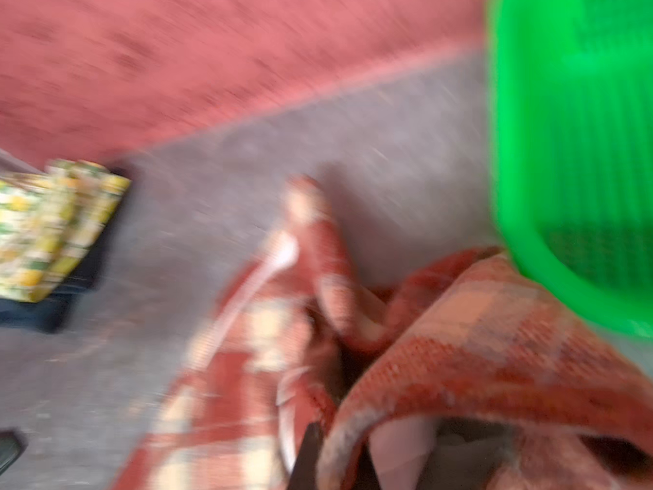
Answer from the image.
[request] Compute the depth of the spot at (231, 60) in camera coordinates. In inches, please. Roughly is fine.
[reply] 16 in
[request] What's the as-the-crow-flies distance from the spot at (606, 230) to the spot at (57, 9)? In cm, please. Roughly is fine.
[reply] 56 cm
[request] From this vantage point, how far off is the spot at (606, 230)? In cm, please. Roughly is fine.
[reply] 24 cm
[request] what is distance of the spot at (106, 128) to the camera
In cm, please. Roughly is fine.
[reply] 54 cm
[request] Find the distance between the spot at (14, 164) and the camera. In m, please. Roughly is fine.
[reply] 0.63 m
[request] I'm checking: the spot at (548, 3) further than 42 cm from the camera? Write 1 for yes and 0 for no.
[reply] 0
